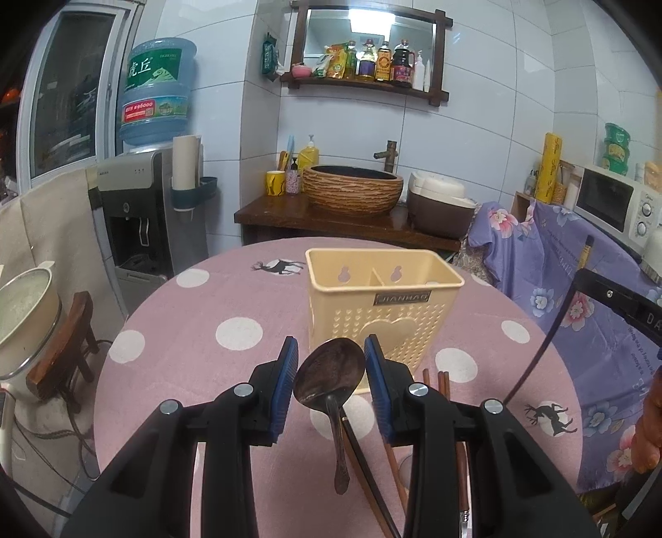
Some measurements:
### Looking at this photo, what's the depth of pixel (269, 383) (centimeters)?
approximately 8.3 cm

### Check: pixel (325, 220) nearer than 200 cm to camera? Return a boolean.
true

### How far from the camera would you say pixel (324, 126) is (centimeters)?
approximately 104.5 cm

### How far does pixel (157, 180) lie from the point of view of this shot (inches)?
approximately 22.6 in

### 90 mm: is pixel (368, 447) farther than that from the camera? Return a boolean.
true

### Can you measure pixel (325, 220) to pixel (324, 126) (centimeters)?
approximately 57.5 cm

